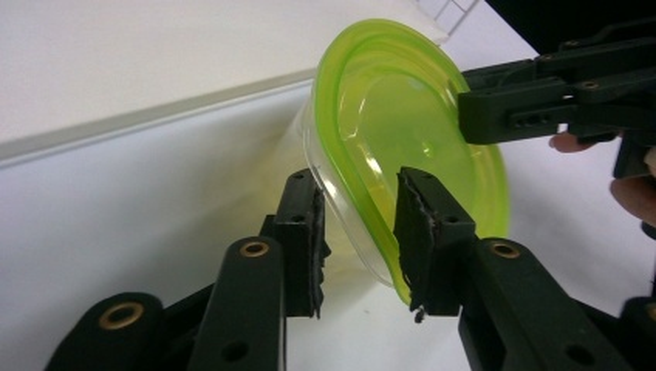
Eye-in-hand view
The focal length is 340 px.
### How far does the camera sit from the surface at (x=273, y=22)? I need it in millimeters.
~212 mm

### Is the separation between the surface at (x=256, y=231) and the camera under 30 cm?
yes

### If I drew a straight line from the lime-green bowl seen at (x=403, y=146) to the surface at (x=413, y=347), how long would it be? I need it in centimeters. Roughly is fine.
~9 cm

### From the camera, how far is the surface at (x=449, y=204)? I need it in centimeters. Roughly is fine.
~8 cm

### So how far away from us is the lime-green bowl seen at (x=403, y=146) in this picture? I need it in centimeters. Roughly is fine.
~14 cm

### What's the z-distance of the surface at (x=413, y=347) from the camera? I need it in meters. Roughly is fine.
~0.16 m

